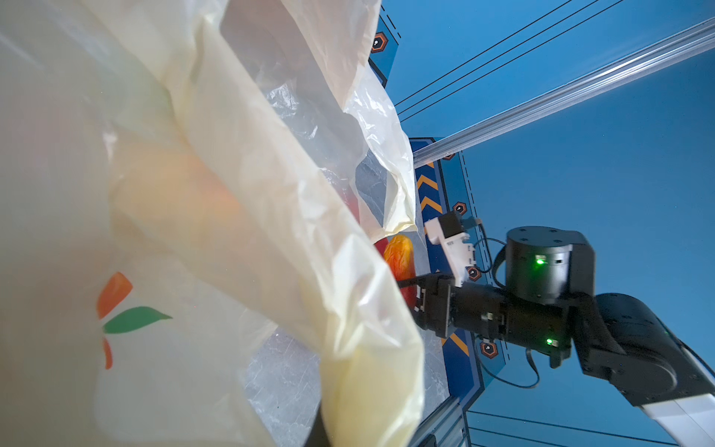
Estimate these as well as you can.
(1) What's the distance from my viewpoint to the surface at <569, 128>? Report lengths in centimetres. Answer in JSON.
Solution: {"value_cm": 68.8}
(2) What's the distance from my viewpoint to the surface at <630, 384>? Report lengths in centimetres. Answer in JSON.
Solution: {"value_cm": 22.1}
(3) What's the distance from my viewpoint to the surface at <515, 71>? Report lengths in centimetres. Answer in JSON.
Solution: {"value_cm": 63.2}
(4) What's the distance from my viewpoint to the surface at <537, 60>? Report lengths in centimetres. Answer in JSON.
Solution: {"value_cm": 60.8}
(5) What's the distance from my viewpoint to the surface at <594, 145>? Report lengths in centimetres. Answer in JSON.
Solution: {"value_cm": 65.0}
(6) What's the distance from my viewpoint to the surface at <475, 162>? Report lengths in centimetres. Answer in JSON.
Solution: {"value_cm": 82.9}
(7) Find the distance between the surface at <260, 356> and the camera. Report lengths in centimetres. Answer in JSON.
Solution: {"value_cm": 29.5}
